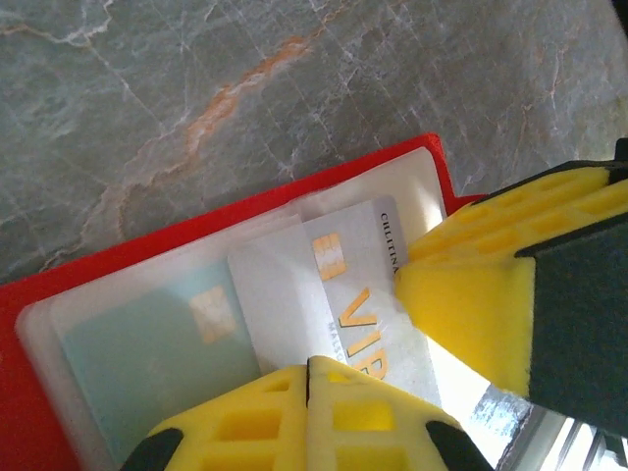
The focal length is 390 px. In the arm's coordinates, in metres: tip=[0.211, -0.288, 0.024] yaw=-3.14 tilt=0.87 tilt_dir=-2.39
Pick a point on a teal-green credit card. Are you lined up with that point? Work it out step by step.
Teal-green credit card: pixel (148, 354)
Where the gripper would land if it went straight down: (278, 368)
Offset right in the picture ≈ -0.037 m
Offset up in the picture ≈ 0.010 m
Picture right, in the arm's axes = (cos(yaw), sin(yaw)) = (cos(-3.14), sin(-3.14)) = (-1.000, -0.002)
Picture up, in the arm's axes = (-sin(yaw), cos(yaw)) = (0.002, -1.000)
Move = offset right × picture right + offset up × picture up = -0.037 × (-1.000, -0.002) + 0.010 × (0.002, -1.000) = (0.037, -0.010) m
Target = tip + move = (0.211, -0.288) + (0.037, -0.010) = (0.248, -0.298) m
Distance to move = √(0.037² + (-0.010)²) = 0.038 m
Lined up (within 0.02 m)? 0.038 ≥ 0.02, so no
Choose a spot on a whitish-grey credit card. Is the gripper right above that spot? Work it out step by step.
Whitish-grey credit card: pixel (324, 295)
Where the gripper would land if it went straight down: (278, 368)
Offset right in the picture ≈ 0.005 m
Offset up in the picture ≈ 0.020 m
Picture right, in the arm's axes = (cos(yaw), sin(yaw)) = (cos(-3.14), sin(-3.14)) = (-1.000, -0.002)
Picture up, in the arm's axes = (-sin(yaw), cos(yaw)) = (0.002, -1.000)
Move = offset right × picture right + offset up × picture up = 0.005 × (-1.000, -0.002) + 0.020 × (0.002, -1.000) = (-0.005, -0.020) m
Target = tip + move = (0.211, -0.288) + (-0.005, -0.020) = (0.206, -0.308) m
Distance to move = √((-0.005)² + (-0.020)²) = 0.021 m
Lined up (within 0.02 m)? 0.021 ≥ 0.02, so no
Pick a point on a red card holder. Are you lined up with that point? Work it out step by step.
Red card holder: pixel (246, 210)
Where the gripper would land if it went straight down: (278, 368)
Offset right in the picture ≈ -0.012 m
Offset up in the picture ≈ 0.042 m
Picture right, in the arm's axes = (cos(yaw), sin(yaw)) = (cos(-3.14), sin(-3.14)) = (-1.000, -0.002)
Picture up, in the arm's axes = (-sin(yaw), cos(yaw)) = (0.002, -1.000)
Move = offset right × picture right + offset up × picture up = -0.012 × (-1.000, -0.002) + 0.042 × (0.002, -1.000) = (0.012, -0.042) m
Target = tip + move = (0.211, -0.288) + (0.012, -0.042) = (0.223, -0.330) m
Distance to move = √(0.012² + (-0.042)²) = 0.044 m
Lined up (within 0.02 m)? 0.044 ≥ 0.02, so no
